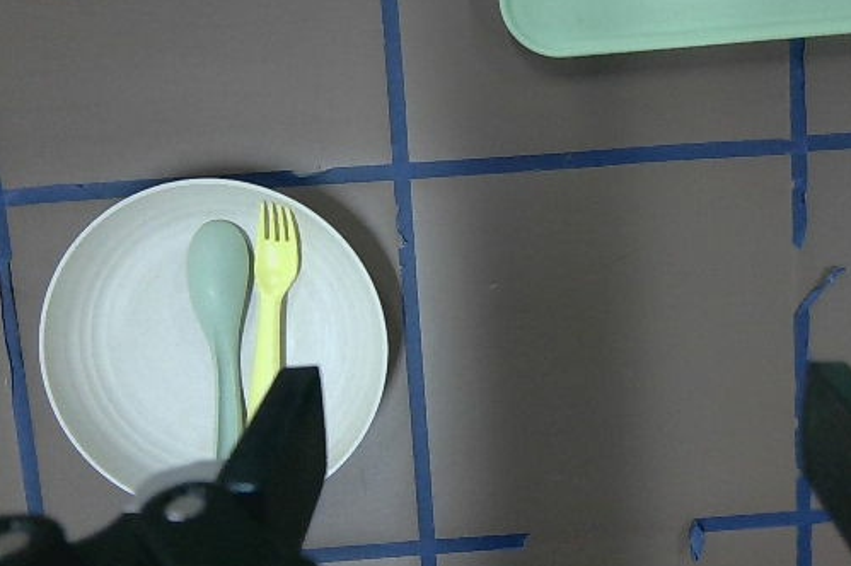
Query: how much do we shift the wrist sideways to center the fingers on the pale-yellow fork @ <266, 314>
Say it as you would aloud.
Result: Left sixteen centimetres.
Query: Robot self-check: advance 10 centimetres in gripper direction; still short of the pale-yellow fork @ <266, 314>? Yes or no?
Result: Yes.
